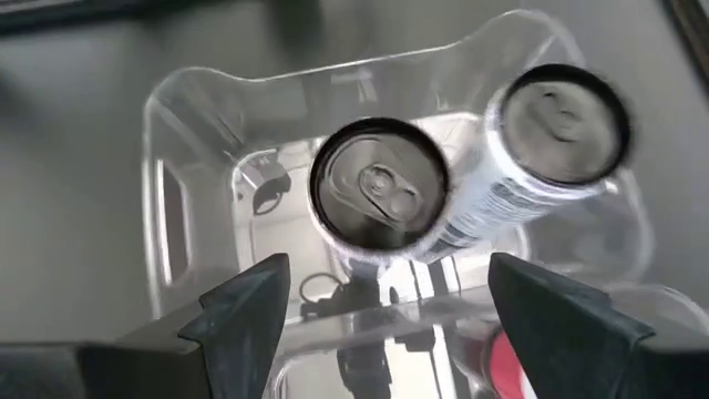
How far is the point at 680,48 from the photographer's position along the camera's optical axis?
341mm

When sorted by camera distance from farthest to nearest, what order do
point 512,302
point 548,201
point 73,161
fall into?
point 73,161 → point 548,201 → point 512,302

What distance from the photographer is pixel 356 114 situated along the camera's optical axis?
322 millimetres

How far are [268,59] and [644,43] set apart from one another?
36.1cm

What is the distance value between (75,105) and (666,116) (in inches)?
21.36

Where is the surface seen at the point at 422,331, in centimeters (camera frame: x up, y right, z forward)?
(-10.0, 5.1, 27.3)

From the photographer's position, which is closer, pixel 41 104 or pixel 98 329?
pixel 98 329

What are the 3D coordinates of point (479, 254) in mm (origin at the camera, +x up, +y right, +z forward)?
(-43, 99, 287)

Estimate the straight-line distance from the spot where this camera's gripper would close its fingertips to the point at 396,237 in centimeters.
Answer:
2.9

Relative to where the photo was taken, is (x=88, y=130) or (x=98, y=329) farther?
(x=88, y=130)

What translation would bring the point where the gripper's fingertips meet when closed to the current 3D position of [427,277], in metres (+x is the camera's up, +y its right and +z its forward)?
(-0.042, 0.046, 0.174)

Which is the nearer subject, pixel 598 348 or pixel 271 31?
pixel 598 348

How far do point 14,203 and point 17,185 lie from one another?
1.6 centimetres

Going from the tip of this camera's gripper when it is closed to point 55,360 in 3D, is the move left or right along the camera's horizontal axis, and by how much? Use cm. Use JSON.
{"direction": "left", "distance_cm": 3.9}

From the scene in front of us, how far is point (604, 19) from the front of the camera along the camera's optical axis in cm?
34.8

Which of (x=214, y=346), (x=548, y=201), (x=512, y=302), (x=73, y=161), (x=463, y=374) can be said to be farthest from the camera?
(x=73, y=161)

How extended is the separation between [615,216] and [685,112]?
0.414 feet

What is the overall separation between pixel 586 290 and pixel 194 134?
24.6 cm

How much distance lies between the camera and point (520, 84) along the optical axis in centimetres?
15.1

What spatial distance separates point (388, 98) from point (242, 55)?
5.77 inches

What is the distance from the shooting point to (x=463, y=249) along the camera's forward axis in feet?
0.939

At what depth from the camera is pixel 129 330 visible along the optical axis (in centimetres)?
27.8

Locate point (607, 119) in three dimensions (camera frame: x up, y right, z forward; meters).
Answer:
(0.033, 0.103, 0.145)

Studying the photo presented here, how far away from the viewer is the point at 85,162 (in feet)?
1.037

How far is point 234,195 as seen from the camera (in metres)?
0.305

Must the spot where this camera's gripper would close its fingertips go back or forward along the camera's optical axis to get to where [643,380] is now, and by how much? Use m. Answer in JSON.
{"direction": "back", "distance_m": 0.054}

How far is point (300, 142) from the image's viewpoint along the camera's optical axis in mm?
316
